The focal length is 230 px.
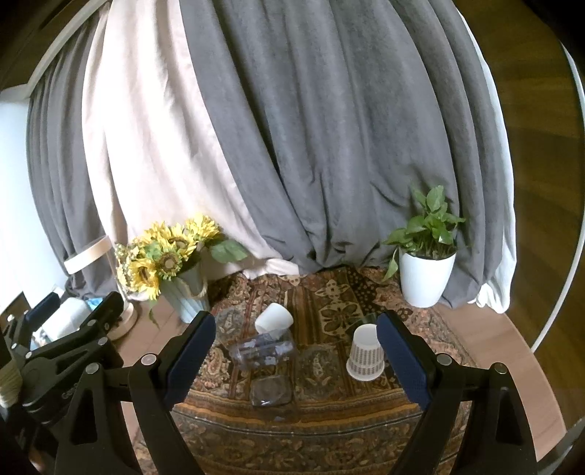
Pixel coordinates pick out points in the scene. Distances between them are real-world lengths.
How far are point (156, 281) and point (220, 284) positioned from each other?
0.874 ft

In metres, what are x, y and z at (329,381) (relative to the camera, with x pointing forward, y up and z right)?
(0.342, -0.237, 0.067)

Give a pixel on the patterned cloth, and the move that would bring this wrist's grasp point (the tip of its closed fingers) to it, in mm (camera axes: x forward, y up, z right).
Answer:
(328, 430), offset (125, -242, 54)

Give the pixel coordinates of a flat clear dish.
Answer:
(271,393)

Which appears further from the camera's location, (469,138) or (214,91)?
(214,91)

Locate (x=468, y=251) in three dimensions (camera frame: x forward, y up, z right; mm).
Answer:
(379, -9, 385)

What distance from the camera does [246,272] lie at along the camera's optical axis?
0.653 meters

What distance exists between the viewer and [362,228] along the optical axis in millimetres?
496

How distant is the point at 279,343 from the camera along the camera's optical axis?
0.379m

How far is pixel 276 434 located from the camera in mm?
258

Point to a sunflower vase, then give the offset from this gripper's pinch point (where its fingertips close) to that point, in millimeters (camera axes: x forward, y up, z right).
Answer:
(187, 292), offset (356, -71, -249)

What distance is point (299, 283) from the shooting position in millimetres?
626

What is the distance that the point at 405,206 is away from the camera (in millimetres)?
512

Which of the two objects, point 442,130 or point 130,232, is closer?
point 442,130

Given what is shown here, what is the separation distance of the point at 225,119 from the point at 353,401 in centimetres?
60.3

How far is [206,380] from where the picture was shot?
0.371m

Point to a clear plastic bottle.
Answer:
[263,350]

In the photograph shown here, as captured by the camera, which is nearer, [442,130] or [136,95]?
[442,130]

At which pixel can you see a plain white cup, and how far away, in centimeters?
(274, 319), 44.6 centimeters

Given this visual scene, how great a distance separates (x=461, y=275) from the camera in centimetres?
41.5

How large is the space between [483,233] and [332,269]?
430mm

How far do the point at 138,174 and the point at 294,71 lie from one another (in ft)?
1.593

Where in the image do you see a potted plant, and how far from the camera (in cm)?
(424, 277), 41.0 cm
